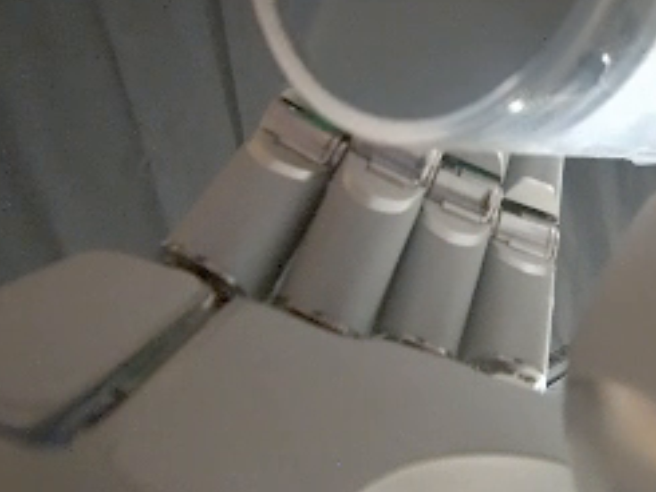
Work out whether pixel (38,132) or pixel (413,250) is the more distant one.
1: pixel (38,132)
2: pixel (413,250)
1: pixel (38,132)
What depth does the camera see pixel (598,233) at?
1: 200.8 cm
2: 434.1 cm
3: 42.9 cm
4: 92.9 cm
4: 92.9 cm
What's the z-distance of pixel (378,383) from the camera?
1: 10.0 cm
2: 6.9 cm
2: 6.9 cm
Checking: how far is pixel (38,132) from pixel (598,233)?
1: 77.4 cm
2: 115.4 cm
1: 77.4 cm
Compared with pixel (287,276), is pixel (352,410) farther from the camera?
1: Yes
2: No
2: No
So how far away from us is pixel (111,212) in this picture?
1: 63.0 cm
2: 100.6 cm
1: 63.0 cm
